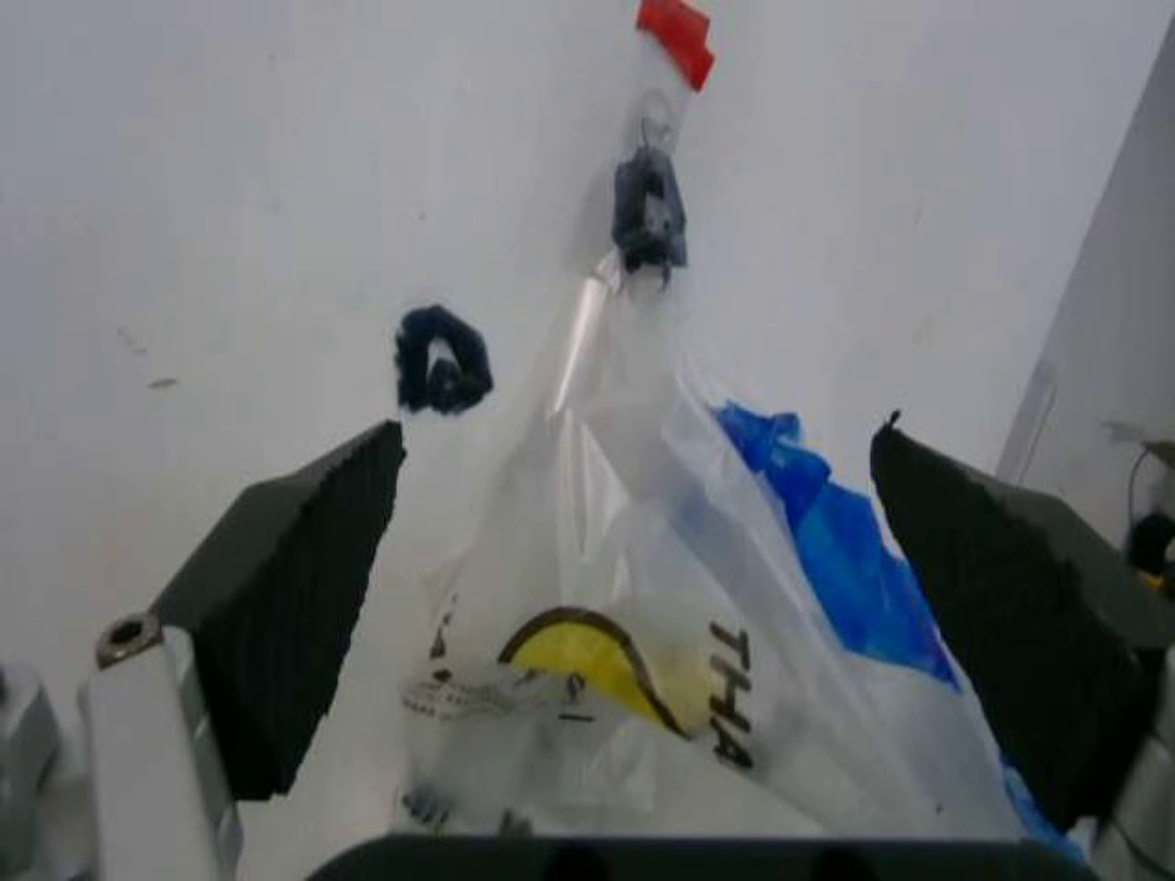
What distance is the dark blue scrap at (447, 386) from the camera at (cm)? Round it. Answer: 37
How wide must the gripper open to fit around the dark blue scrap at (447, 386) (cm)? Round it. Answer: 5
